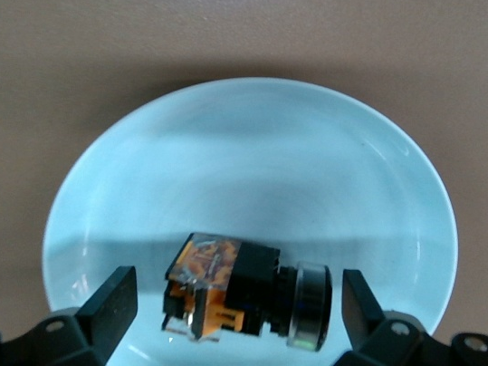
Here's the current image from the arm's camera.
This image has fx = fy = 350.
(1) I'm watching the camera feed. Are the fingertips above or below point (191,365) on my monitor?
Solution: Above.
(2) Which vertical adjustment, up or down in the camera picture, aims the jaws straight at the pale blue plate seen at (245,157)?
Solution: Up.
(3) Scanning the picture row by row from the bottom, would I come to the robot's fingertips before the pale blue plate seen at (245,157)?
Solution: Yes.
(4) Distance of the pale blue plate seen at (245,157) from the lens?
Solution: 15.8 cm.
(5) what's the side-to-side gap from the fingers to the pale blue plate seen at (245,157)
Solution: Right: 0.2 cm.
